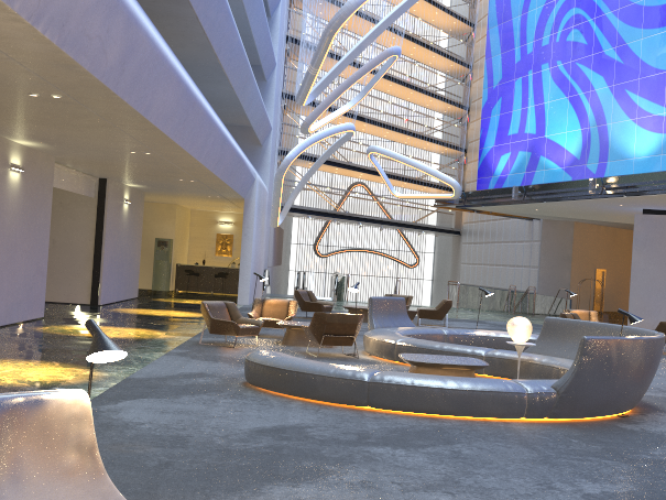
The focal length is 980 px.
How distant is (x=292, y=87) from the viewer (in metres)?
44.9

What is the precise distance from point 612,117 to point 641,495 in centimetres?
2651

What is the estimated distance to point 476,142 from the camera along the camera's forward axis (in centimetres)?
5831

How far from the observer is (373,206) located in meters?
51.6

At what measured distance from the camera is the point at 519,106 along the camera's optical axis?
38.5 meters

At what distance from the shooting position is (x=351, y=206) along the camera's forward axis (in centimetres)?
4972

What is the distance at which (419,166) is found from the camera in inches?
1518

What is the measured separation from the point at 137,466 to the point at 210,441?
1234 millimetres

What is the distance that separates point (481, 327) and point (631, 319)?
1628cm

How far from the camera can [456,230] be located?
5982cm

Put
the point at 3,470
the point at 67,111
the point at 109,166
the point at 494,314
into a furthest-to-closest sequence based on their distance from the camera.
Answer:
the point at 494,314 → the point at 109,166 → the point at 67,111 → the point at 3,470

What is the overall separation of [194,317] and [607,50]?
57.6 feet

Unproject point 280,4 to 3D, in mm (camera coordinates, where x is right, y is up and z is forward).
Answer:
(-2110, 9794, 39047)

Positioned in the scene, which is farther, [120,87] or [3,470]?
[120,87]

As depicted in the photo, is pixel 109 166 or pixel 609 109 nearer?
pixel 109 166

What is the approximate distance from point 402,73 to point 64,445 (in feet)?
166

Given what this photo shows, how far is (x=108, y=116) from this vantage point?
45.2 feet

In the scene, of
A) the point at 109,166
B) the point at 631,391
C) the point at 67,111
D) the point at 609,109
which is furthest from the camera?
the point at 609,109

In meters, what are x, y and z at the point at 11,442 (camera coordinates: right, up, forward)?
(-1.33, -0.80, 4.06)

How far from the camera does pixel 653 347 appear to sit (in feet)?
38.1

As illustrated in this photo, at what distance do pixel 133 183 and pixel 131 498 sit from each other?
2226cm

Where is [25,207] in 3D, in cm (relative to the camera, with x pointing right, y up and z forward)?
(-601, 83, 1916)

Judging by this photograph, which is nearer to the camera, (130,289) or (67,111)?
(67,111)
